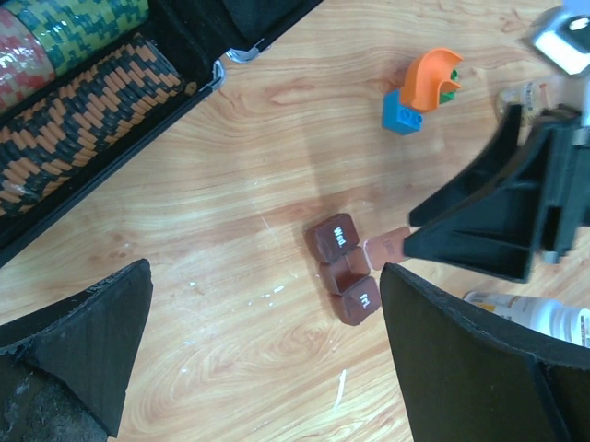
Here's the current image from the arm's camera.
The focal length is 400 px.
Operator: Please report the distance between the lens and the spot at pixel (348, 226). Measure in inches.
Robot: Around 12.7 in.
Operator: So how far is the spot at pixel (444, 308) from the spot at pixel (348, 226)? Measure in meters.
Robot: roughly 0.219 m
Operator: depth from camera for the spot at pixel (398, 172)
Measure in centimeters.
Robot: 39.3 cm, roughly.
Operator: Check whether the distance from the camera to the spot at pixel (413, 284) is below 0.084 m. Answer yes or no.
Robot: no
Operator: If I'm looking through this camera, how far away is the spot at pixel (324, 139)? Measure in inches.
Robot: Roughly 13.5 in.
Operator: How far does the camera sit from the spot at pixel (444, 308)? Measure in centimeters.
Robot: It's 10.4 cm away.
